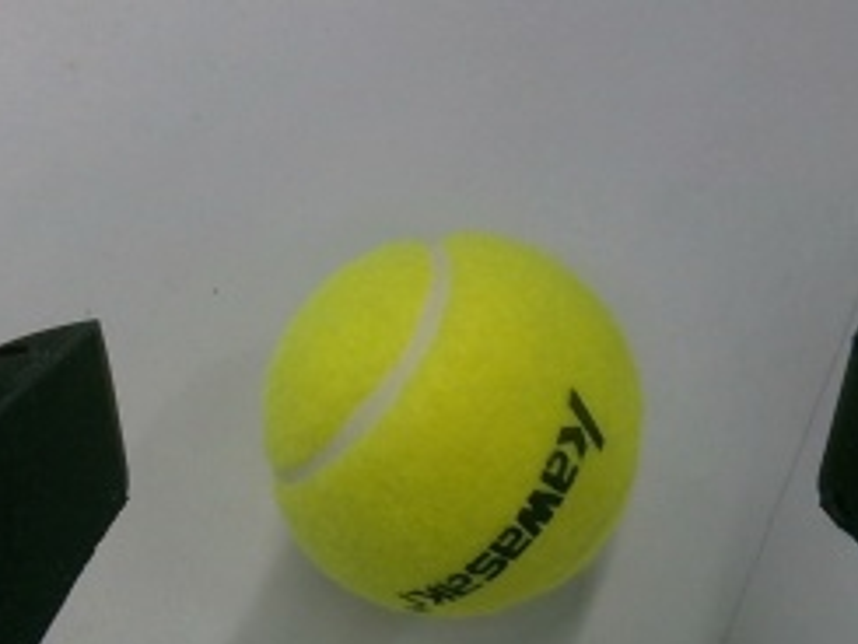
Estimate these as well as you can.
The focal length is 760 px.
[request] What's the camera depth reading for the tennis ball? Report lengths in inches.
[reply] approximately 4.1 inches
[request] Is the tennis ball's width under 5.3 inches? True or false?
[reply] true
